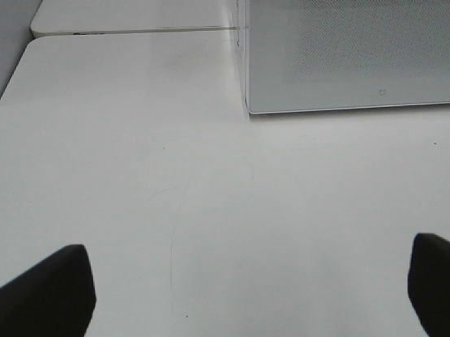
Prompt: Quick one: lateral offset from the jaws to the microwave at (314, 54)? Answer in cm. A rough figure will do.
Response: 8 centimeters to the right

Prompt: I'm the arm. In my wrist camera, how far is the microwave above or below where I'm pointing? Answer in cm. A rough figure will do.
Response: 4 centimeters up

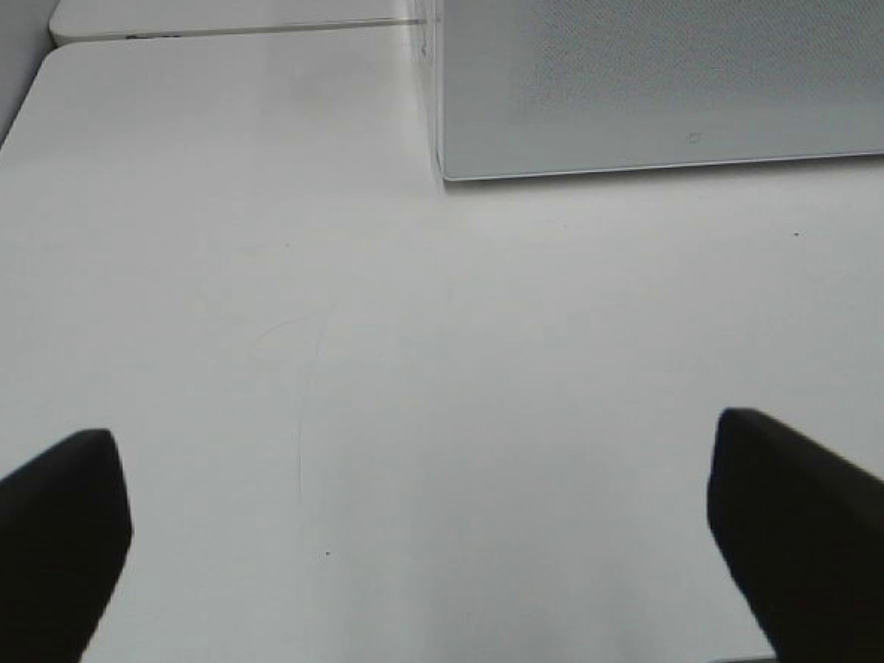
Prompt: Quick one: lateral offset from the jaws to the microwave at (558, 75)? Answer in cm. A rough figure will do.
Response: 9 centimeters to the right

Prompt: I'm the arm. In my wrist camera, how far is the microwave above or below where I'm pointing? Answer in cm. A rough figure will do.
Response: 4 centimeters up

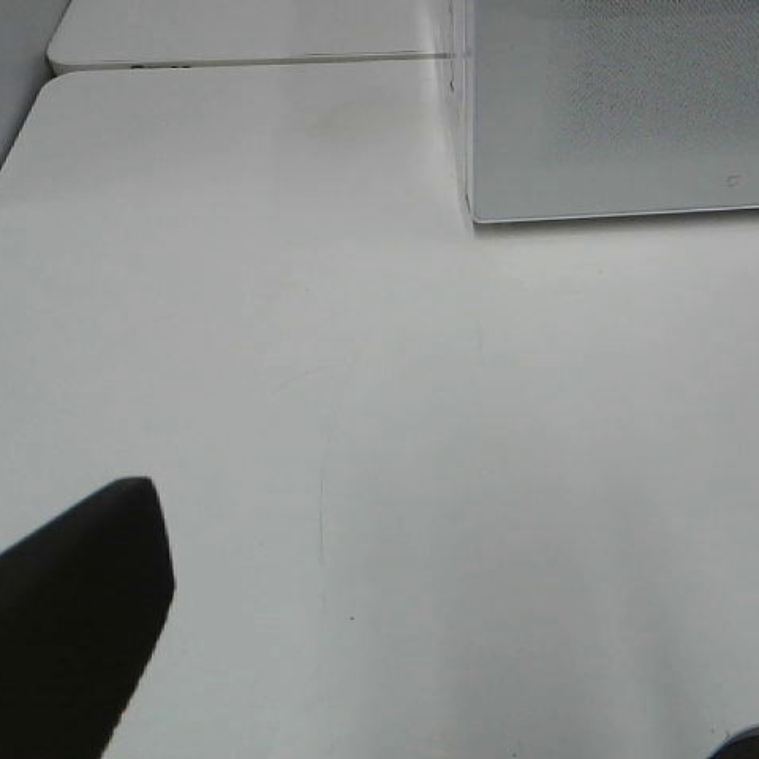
Prompt: Quick one: lateral offset from the jaws to the microwave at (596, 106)? Answer in cm. A rough figure will do.
Response: 8 centimeters to the right

Prompt: I'm the arm. In my wrist camera, how far is the microwave above or below where I'm pointing? Answer in cm. A rough figure will do.
Response: 4 centimeters up

